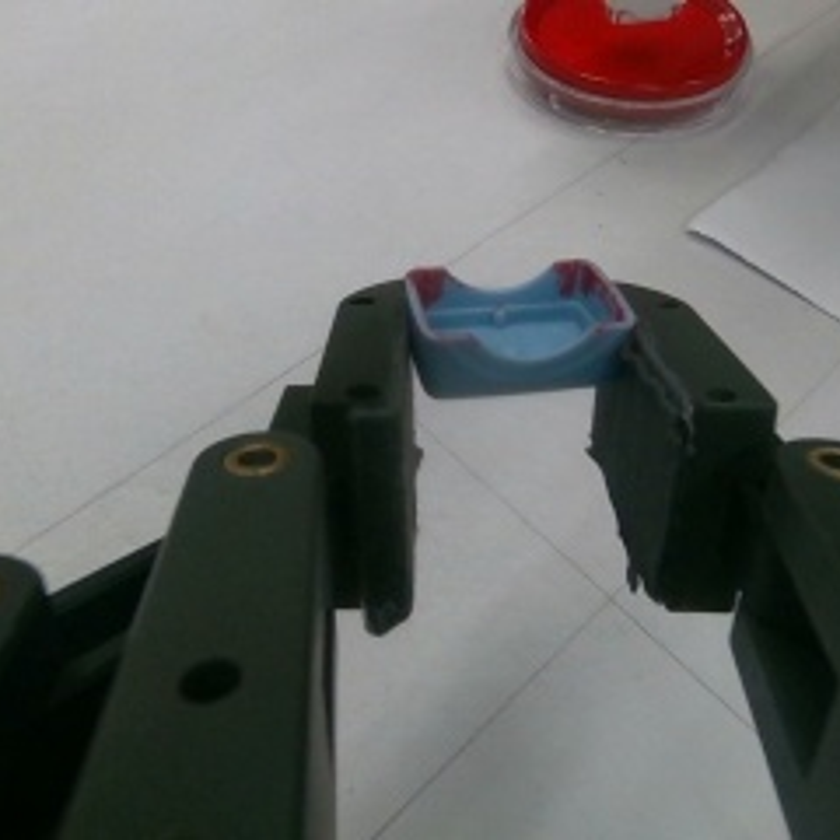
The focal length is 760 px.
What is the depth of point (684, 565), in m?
0.087
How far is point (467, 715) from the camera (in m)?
0.142
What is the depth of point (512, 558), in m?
0.160
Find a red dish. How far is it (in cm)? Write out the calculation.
Position in the image: (628, 54)
Endpoints: (523, 61), (747, 61)
Apparent size = 747 - 523 = 224 px
True size ≈ 7.2 cm
Distance = focal length × true size / apparent size = 760 × 7.2 / 224 = 24.4 cm
